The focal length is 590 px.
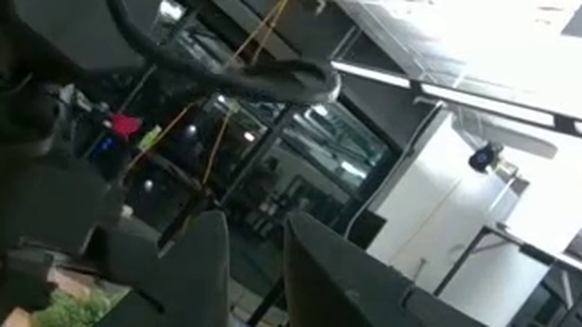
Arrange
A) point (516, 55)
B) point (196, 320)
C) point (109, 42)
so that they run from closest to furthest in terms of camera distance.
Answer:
point (196, 320) → point (109, 42) → point (516, 55)

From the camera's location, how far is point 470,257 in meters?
4.739

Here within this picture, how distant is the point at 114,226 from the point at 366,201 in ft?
15.791

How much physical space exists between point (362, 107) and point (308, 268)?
16.297 ft

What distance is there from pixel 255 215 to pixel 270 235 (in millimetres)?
216

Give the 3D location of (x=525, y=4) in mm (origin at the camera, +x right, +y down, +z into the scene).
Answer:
(1388, -958, 3692)

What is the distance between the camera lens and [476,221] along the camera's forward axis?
4935 millimetres

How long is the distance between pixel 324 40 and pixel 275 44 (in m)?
0.428

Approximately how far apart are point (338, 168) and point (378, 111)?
0.591 meters

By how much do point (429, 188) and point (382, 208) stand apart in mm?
419

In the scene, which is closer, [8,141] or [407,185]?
[8,141]

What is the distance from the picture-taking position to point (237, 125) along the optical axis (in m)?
4.544

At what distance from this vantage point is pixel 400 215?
4959 millimetres

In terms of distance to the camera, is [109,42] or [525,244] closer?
[109,42]

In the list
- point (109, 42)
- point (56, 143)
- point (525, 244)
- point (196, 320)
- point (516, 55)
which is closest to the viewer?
point (196, 320)

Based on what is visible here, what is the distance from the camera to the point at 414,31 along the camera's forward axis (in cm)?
464.6

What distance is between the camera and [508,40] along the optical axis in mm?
4016

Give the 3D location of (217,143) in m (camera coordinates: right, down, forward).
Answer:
(-0.570, -0.154, 4.497)

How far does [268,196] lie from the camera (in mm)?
4808

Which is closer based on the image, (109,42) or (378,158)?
(109,42)

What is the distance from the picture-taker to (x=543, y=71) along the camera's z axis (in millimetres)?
3974

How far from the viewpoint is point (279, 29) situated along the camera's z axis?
15.714 ft

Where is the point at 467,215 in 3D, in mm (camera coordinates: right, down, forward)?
(1383, 412, 4947)
